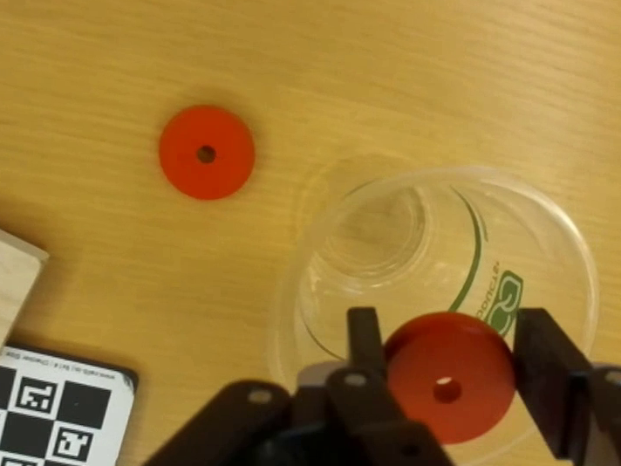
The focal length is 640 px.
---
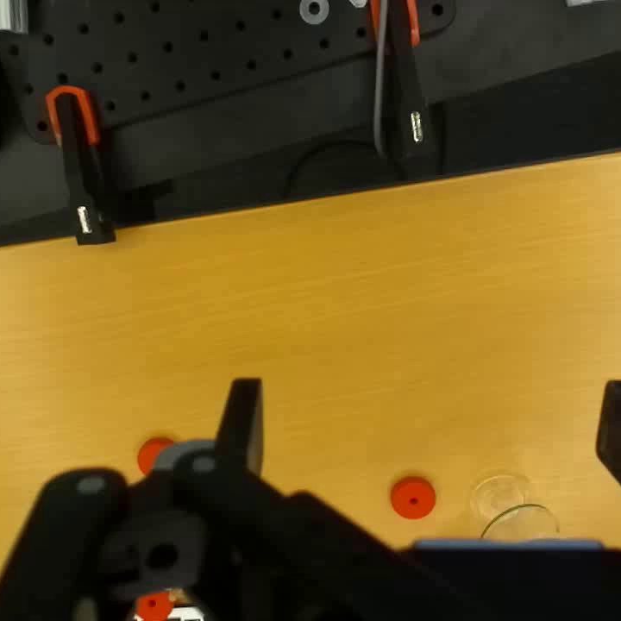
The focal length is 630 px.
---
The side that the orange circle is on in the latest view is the right.
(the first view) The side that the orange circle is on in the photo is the left.
